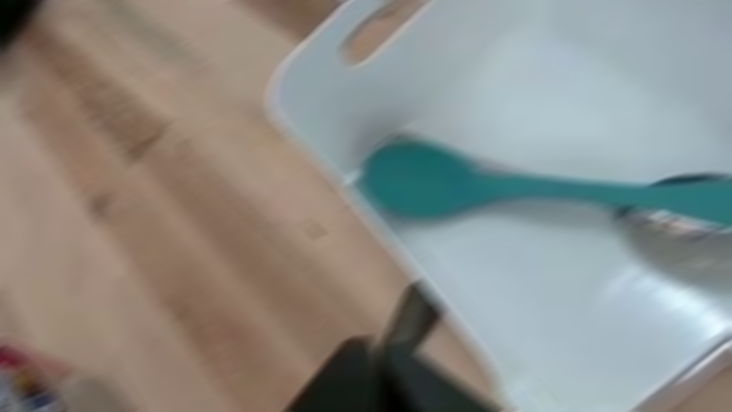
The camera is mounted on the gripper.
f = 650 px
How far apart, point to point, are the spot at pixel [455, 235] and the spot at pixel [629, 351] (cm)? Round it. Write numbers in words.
nine centimetres
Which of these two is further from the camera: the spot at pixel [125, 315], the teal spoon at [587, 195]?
the spot at pixel [125, 315]
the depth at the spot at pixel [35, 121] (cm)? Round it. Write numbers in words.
fifty-two centimetres
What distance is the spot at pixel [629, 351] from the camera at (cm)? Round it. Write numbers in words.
twenty-five centimetres
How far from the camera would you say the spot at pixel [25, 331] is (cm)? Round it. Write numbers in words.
forty-two centimetres
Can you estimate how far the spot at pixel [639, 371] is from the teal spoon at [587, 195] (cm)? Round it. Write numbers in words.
seven centimetres
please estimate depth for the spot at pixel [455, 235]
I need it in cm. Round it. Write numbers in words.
thirty-one centimetres
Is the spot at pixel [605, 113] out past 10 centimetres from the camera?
yes
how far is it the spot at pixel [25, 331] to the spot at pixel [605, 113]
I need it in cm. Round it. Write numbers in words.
thirty-eight centimetres
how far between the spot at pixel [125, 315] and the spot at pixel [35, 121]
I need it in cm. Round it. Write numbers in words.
twenty-three centimetres
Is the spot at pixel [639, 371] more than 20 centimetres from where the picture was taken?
yes
